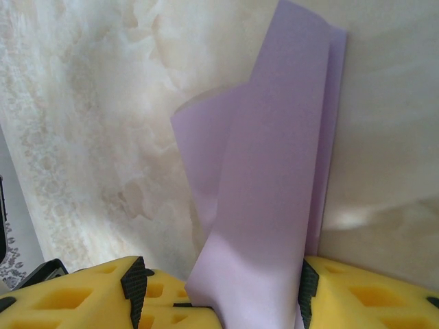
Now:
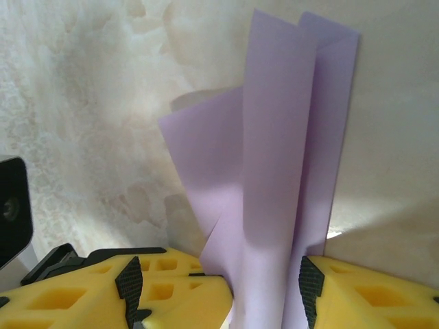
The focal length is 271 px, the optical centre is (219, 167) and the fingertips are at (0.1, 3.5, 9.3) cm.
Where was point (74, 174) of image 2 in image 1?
[79, 175]
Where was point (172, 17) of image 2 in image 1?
[159, 27]
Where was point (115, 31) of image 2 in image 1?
[113, 41]
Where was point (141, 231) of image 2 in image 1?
[137, 225]
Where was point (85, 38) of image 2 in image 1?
[89, 48]
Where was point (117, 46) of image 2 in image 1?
[115, 54]
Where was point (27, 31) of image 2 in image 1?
[40, 45]
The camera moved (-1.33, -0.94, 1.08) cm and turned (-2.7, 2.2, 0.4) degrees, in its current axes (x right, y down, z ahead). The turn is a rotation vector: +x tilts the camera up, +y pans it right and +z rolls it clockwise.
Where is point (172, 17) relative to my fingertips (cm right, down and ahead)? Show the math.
Same point in image 1: (159, 27)
Lens distortion: small
With the camera's turn undone = (159, 27) rotated by (2.7, -2.2, -0.4) degrees = (145, 9)
Shift in x = 145 - 172 = -27 px
Pixels from centre = 145 - 219 = -74 px
Depth = (focal length * move right - pixels from centre * move ahead) / shift = (271 * (-1.33) - (-74) * 1.08) / (-27) = (-360.43 - (-79.92)) / (-27) = -280.51 / (-27) = 10.4 cm
Right of the camera = (x - centre x) * depth / focal length = (172 - 219) * 10.4 / 271 = -1.8 cm
Down from the camera = (y - centre y) * depth / focal length = (17 - 167) * 10.4 / 271 = -5.8 cm
From the fingertips = (right, down, depth) - fingertips = (-1.8, -5.8, 10.4) - (0.1, 3.5, 9.3) = (-1.9, -9.3, 1.1) cm
Is that point where the fingertips would close? no
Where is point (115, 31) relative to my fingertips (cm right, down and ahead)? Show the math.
Same point in image 1: (113, 41)
Lens distortion: small
With the camera's turn undone = (113, 41) rotated by (2.7, -2.2, -0.4) degrees = (97, 24)
Shift in x = 97 - 115 = -18 px
Pixels from centre = 97 - 219 = -122 px
Depth = (focal length * move right - pixels from centre * move ahead) / shift = (271 * (-1.33) - (-122) * 1.08) / (-18) = (-360.43 - (-131.76)) / (-18) = -228.67 / (-18) = 12.7 cm
Right of the camera = (x - centre x) * depth / focal length = (115 - 219) * 12.7 / 271 = -4.9 cm
Down from the camera = (y - centre y) * depth / focal length = (31 - 167) * 12.7 / 271 = -6.4 cm
From the fingertips = (right, down, depth) - fingertips = (-4.9, -6.4, 12.7) - (0.1, 3.5, 9.3) = (-5.0, -9.9, 3.4) cm
Is that point where the fingertips would close? no
